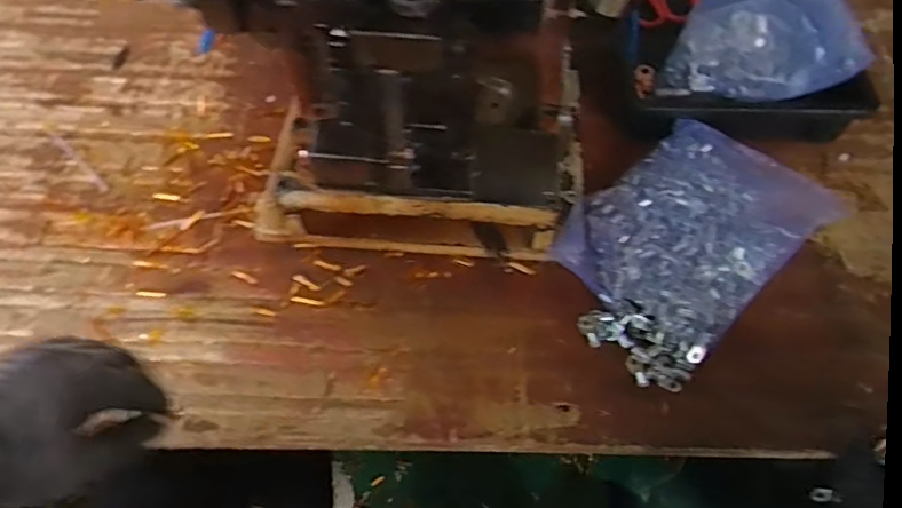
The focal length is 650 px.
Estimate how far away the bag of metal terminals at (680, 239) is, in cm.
58.5
